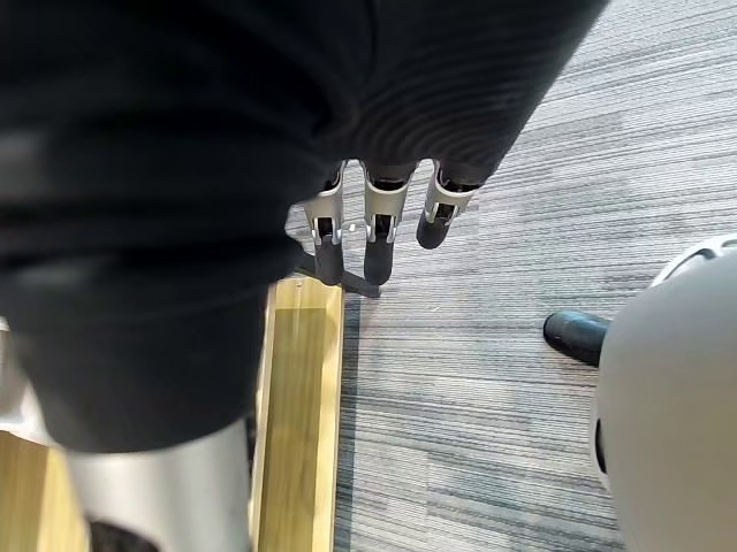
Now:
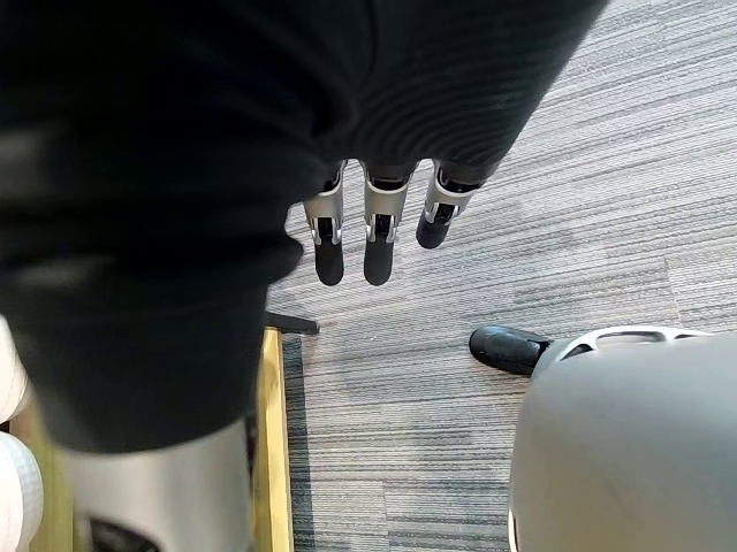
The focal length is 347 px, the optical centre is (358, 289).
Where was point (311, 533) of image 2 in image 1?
[350, 487]
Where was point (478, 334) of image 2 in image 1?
[555, 318]
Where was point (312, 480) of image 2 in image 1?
[357, 438]
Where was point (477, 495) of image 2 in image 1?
[528, 482]
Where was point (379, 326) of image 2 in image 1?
[444, 297]
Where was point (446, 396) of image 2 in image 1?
[508, 378]
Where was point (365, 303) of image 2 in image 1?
[432, 271]
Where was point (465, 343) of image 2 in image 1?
[539, 326]
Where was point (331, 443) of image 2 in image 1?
[379, 406]
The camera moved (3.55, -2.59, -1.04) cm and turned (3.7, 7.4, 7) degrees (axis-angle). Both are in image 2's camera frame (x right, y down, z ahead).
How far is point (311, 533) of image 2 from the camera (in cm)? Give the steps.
Same point in image 1: (350, 487)
Lens distortion: small
Corrected for the turn = (350, 487) rotated by (-3.7, -7.4, -7) degrees = (331, 522)
Disparity in x = 331 − 311 = 20 px
Pixels from centre = 331 − 358 = -27 px
Depth = (focal length × move right − pixels from centre × move ahead) ÷ disparity = (347 × 3.55 − (-27) × (-1.04)) ÷ 20 = (1231.85 − 28.08) ÷ 20 = 1203.77 ÷ 20 = 60.2 cm
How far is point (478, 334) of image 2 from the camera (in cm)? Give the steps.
Same point in image 1: (555, 318)
Lens distortion: small
Corrected for the turn = (555, 318) rotated by (-3.7, -7.4, -7) degrees = (504, 318)
Disparity in x = 504 − 478 = 26 px
Pixels from centre = 504 − 358 = 146 px
Depth = (focal length × move right − pixels from centre × move ahead) ÷ disparity = (347 × 3.55 − 146 × (-1.04)) ÷ 26 = (1231.85 − (-151.84)) ÷ 26 = 1383.69 ÷ 26 = 53.2 cm
